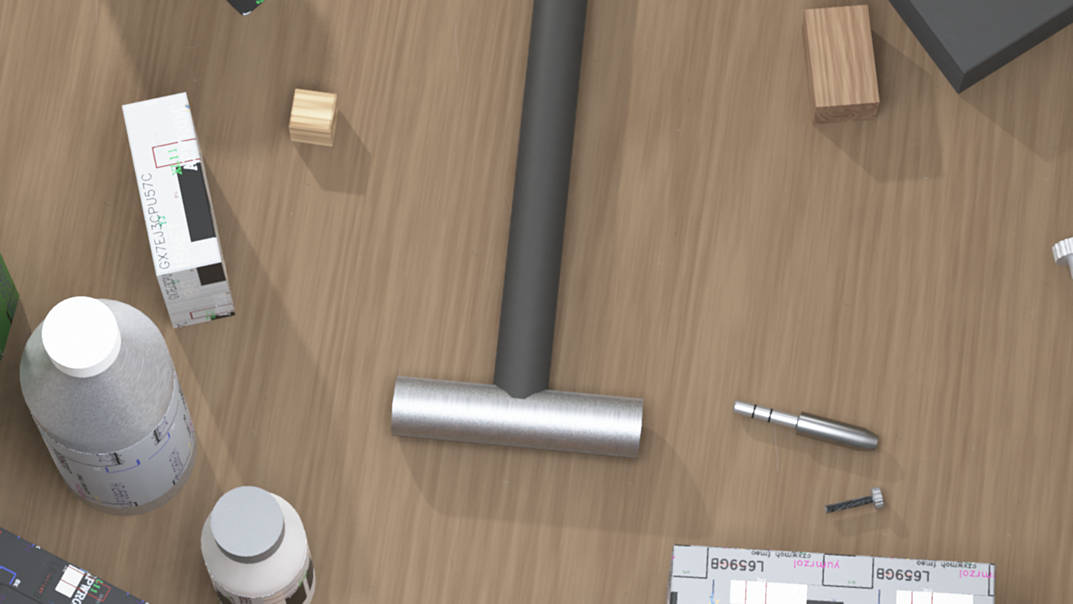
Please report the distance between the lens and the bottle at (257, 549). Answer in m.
1.45m.
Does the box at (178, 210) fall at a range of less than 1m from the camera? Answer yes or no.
No.
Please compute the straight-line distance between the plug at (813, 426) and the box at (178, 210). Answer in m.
0.30m.
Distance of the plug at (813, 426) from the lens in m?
1.57m.
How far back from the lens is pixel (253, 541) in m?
1.45m.
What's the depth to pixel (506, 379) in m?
1.56m.
